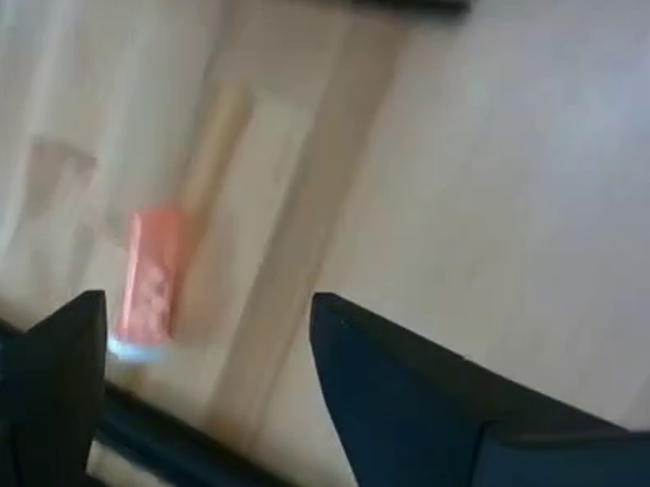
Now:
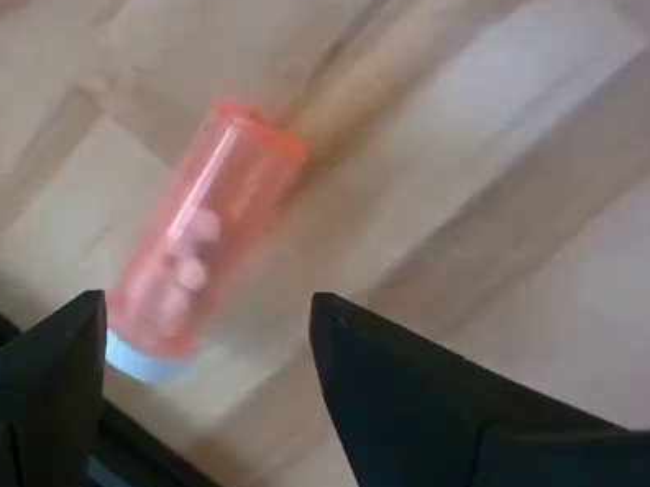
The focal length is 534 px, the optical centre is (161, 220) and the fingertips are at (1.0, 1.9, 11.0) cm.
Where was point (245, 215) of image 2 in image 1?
[173, 263]
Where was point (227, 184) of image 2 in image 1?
[158, 249]
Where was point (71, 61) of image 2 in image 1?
[76, 215]
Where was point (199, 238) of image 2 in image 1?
[156, 283]
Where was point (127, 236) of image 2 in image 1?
[123, 296]
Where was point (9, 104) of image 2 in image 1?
[56, 246]
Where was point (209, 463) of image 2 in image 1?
[218, 431]
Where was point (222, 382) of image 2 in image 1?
[204, 371]
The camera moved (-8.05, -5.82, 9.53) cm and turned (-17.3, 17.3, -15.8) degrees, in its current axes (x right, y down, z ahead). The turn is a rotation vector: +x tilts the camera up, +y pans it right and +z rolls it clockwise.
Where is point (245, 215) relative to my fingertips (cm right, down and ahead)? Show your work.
Same point in image 1: (173, 263)
Lens distortion: small
Corrected for the turn = (173, 263) rotated by (17.3, -17.3, 15.8) degrees = (17, 77)
Parallax in x = 17 − 245 = -228 px
Pixels from centre = 17 − 161 = -144 px
Depth = (focal length × move right − pixels from centre × move ahead) ÷ parallax = (534 × (-8.05) − (-144) × 9.53) ÷ (-228) = (-4298.7 − (-1372.32)) ÷ (-228) = -2926.38 ÷ (-228) = 12.8 cm
Right of the camera = (x − centre x) × depth ÷ focal length = (245 − 161) × 12.8 ÷ 534 = 2.0 cm
Down from the camera = (y − centre y) × depth ÷ focal length = (215 − 220) × 12.8 ÷ 534 = -0.1 cm
From the fingertips = (right, down, depth) − fingertips = (2.0, -0.1, 12.8) − (1.0, 1.9, 11.0) = (1.0, -2.0, 1.8) cm
If I closed now, would that point be between the fingertips? no
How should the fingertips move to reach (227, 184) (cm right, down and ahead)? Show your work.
Same point in image 1: (158, 249)
Lens distortion: small
Corrected for the turn = (158, 249) rotated by (17.3, -17.3, 15.8) degrees = (5, 57)
Parallax in x = 5 − 227 = -222 px
Pixels from centre = 5 − 161 = -156 px
Depth = (focal length × move right − pixels from centre × move ahead) ÷ parallax = (534 × (-8.05) − (-156) × 9.53) ÷ (-222) = (-4298.7 − (-1486.68)) ÷ (-222) = -2812.02 ÷ (-222) = 12.7 cm
Right of the camera = (x − centre x) × depth ÷ focal length = (227 − 161) × 12.7 ÷ 534 = 1.6 cm
Down from the camera = (y − centre y) × depth ÷ focal length = (184 − 220) × 12.7 ÷ 534 = -0.9 cm
From the fingertips = (right, down, depth) − fingertips = (1.6, -0.9, 12.7) − (1.0, 1.9, 11.0) = (0.6, -2.8, 1.7) cm
If I closed now, would that point be between the fingertips? no
